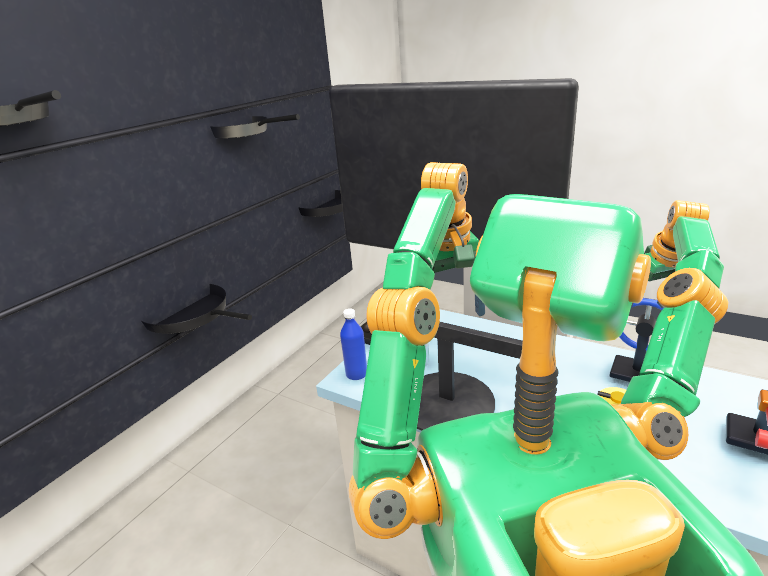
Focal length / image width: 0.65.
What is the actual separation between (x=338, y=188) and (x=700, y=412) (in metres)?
2.192

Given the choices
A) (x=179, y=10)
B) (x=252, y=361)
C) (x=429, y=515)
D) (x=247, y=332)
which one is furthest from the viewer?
(x=252, y=361)

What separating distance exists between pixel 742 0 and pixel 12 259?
131.17 inches

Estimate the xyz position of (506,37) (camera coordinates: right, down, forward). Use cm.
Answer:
(75.3, -153.9, 309.9)

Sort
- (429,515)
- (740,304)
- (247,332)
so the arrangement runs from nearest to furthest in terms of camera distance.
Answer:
(429,515) < (247,332) < (740,304)

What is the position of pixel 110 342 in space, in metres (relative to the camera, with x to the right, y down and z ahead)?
(-1.037, 0.207, 1.912)

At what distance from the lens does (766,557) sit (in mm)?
1009

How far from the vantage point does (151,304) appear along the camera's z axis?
6.673 feet

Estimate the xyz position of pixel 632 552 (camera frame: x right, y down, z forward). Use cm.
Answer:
(21.2, 22.6, 43.1)

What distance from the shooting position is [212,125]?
2133mm

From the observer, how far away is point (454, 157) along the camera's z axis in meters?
1.043

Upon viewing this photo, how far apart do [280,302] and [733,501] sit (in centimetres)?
212.7

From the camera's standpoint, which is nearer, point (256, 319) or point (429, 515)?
point (429, 515)

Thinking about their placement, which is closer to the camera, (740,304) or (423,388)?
(423,388)

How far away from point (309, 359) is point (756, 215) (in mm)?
2666

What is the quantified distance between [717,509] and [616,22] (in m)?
2.661

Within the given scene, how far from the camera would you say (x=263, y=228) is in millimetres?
2498

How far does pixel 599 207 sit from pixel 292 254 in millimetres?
2347

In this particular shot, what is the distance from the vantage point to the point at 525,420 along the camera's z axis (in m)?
0.563

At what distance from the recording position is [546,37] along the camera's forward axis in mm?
2986

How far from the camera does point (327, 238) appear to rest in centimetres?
296.0

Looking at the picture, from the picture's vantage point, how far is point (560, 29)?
9.617 feet

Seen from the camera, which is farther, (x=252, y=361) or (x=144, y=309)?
(x=252, y=361)
